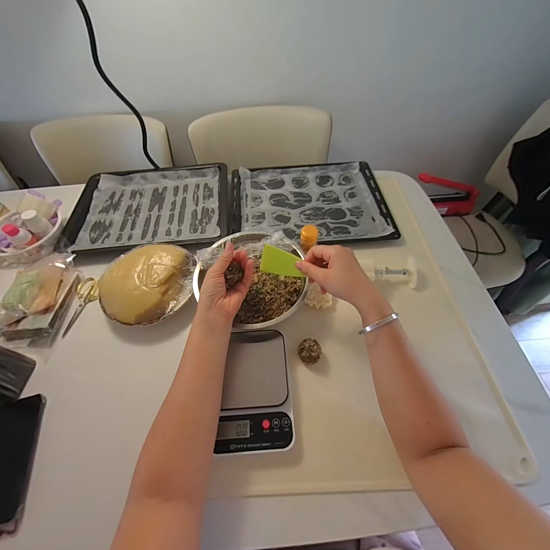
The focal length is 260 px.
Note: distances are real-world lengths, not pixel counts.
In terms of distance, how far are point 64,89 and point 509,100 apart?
6.696 feet

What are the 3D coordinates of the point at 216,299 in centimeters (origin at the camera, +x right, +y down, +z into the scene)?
(-8.8, 3.7, 38.6)

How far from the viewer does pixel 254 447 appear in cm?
37.2

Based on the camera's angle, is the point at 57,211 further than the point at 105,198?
No

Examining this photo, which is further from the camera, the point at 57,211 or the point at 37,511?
the point at 57,211

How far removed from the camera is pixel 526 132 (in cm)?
89.3

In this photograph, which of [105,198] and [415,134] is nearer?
[105,198]

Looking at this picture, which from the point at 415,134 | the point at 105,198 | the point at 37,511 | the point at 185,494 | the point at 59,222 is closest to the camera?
the point at 185,494

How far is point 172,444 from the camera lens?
30.5cm

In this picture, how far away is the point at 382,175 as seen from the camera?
29.41 inches

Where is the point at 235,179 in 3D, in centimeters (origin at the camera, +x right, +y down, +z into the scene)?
(-11.1, -26.5, 71.9)

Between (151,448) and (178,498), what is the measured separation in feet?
0.199

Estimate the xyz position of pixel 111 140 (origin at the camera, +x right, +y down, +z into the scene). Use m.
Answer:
(-0.641, -0.527, 1.010)

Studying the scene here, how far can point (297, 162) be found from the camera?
87.3cm

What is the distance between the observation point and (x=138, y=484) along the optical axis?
28.7cm

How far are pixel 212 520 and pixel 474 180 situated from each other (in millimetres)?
1561

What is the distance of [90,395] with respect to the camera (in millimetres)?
476

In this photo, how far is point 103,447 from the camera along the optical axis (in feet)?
1.500

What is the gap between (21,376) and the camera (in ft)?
1.428

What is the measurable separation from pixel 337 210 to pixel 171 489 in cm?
61.9

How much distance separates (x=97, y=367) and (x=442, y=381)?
63.0cm

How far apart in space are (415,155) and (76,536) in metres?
1.702

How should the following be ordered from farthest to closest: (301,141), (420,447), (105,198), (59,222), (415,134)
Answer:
(415,134)
(301,141)
(105,198)
(59,222)
(420,447)
